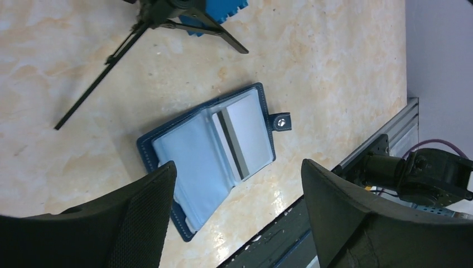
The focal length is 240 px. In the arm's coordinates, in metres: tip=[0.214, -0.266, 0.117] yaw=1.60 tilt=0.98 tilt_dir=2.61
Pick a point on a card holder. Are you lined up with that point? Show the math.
Card holder: at (216, 140)
Going straight down, the gripper lands at: (183, 149)
Error right in the image: about 0.040 m
Error up in the image: about 0.005 m
Image right, in the arm's axes = (cos(yaw), sin(yaw)) = (cos(1.60), sin(1.60)) = (-0.029, 1.000)
Image up, in the arm's axes = (-sin(yaw), cos(yaw)) = (-1.000, -0.029)
Move = error right * image right + error up * image up = 0.040 * (-0.029, 1.000) + 0.005 * (-1.000, -0.029) = (-0.006, 0.040) m
New position = tip + move = (0.214, -0.266) + (-0.006, 0.040) = (0.208, -0.226) m
Distance to move = sqrt((-0.006)^2 + 0.040^2) = 0.040 m
Lined up (within 0.02 m)? 0.040 >= 0.02, so no
